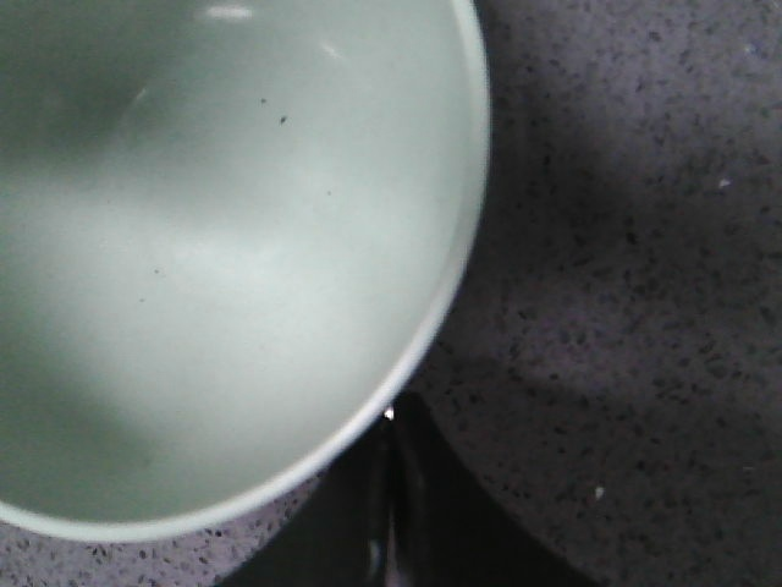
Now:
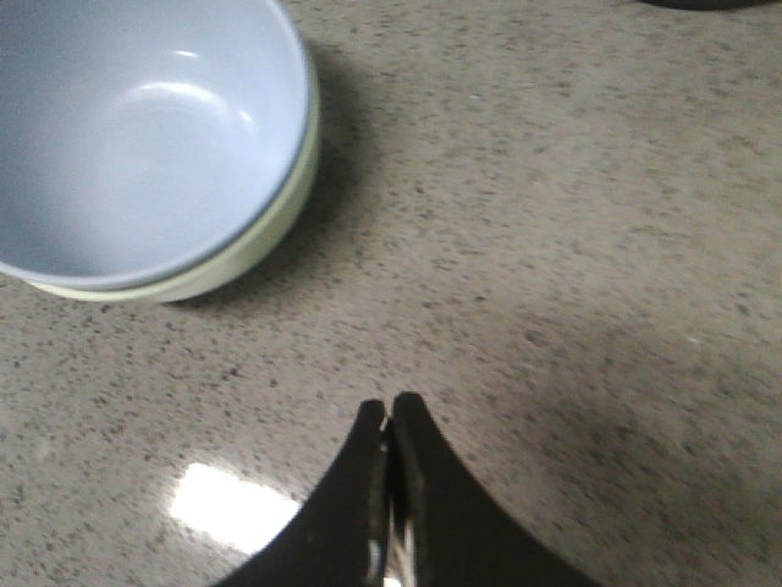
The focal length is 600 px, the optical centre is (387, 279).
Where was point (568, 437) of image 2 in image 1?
out of view
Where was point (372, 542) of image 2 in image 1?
on the gripper
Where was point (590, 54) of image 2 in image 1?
out of view
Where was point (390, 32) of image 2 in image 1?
out of view
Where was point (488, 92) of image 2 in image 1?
out of view
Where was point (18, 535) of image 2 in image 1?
out of view
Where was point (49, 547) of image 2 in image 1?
out of view
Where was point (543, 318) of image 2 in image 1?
out of view
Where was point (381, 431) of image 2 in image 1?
on the gripper
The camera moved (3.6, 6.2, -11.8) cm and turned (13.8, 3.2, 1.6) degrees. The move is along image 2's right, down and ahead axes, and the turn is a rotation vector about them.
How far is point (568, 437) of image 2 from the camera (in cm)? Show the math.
In image 1: out of view, so can't triangulate
Depth ≈ 21.8 cm
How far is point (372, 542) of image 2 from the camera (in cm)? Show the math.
In image 1: it moves with the camera, so can't triangulate
Depth ≈ 6.8 cm
